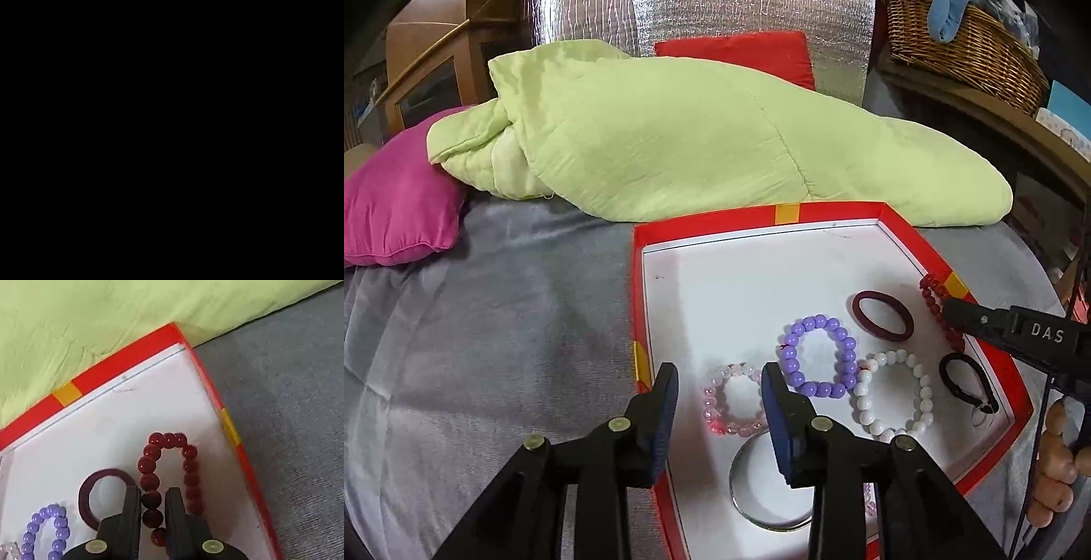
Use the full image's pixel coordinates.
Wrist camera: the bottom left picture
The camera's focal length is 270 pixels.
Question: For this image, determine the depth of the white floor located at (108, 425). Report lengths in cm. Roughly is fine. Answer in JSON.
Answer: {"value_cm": 22}

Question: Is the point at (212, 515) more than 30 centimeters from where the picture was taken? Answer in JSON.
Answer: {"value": false}

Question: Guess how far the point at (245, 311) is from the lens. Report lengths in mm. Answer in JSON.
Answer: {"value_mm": 212}

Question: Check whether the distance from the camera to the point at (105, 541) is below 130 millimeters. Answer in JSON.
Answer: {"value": true}

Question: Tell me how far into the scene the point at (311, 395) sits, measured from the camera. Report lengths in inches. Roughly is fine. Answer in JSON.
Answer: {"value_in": 6}

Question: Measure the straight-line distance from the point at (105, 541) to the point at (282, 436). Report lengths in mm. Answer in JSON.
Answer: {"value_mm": 117}

